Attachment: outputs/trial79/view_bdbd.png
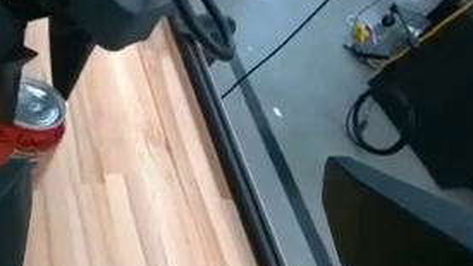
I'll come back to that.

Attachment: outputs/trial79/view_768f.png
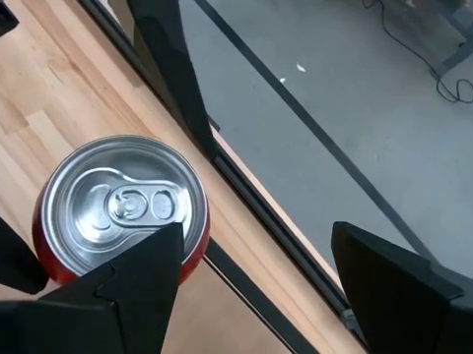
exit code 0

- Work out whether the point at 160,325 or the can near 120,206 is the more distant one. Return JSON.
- {"value": "can near 120,206"}
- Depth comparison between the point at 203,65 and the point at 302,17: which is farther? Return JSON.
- {"value": "point at 302,17"}
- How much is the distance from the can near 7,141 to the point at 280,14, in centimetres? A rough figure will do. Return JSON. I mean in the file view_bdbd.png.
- {"value_cm": 262}
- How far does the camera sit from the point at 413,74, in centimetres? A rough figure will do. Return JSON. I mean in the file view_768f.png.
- {"value_cm": 217}
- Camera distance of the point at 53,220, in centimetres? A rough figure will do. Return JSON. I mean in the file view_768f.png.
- {"value_cm": 11}
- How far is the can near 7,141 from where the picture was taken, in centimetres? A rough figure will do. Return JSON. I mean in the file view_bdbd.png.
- {"value_cm": 37}
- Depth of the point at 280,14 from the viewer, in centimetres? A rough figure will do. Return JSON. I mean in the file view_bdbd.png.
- {"value_cm": 289}
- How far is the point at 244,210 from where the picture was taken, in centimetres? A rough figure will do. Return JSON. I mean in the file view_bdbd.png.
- {"value_cm": 63}
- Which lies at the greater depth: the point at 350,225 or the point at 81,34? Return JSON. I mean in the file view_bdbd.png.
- {"value": "point at 81,34"}
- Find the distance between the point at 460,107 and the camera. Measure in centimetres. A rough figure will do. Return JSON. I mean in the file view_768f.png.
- {"value_cm": 220}
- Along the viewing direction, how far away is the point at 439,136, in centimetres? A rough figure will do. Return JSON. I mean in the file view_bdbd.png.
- {"value_cm": 259}
